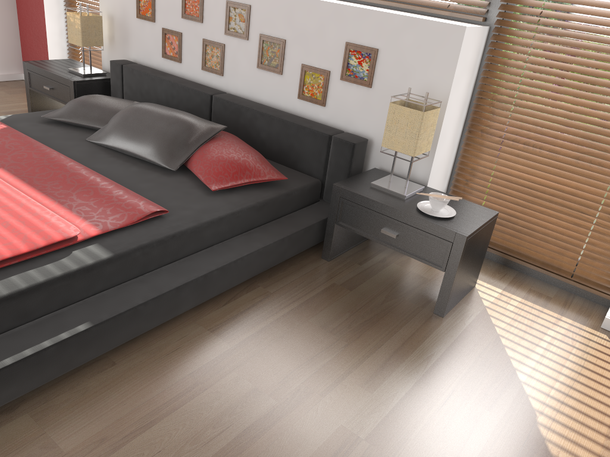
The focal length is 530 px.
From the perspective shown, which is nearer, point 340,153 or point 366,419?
point 366,419

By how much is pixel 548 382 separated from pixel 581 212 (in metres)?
0.94

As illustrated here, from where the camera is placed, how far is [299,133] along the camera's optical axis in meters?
2.95

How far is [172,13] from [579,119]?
2615 millimetres

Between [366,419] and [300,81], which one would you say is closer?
[366,419]

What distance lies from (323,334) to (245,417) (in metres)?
0.56

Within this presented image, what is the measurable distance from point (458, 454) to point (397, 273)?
1.13m

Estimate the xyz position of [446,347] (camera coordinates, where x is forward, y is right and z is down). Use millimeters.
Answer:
(2224, 596, 503)

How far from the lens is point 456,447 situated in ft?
5.75

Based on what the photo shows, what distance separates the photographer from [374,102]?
2818 mm

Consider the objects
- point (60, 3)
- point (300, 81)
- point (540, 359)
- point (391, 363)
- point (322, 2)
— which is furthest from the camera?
point (60, 3)

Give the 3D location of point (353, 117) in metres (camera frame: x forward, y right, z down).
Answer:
(2.93, 0.27, -0.62)

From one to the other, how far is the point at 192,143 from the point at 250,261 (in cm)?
82

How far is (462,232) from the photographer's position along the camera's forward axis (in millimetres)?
2261

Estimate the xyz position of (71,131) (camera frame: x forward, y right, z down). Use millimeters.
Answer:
(3124, -1379, -573)

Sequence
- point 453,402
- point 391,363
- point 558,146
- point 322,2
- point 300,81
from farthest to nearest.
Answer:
1. point 300,81
2. point 322,2
3. point 558,146
4. point 391,363
5. point 453,402

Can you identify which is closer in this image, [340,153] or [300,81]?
[340,153]

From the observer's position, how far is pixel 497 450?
1762 mm

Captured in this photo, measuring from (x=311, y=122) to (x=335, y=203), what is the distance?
0.60 m

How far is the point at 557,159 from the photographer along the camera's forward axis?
2.60 m

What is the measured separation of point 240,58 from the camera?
3308 millimetres

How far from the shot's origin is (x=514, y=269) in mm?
2929

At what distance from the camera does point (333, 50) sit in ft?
9.46
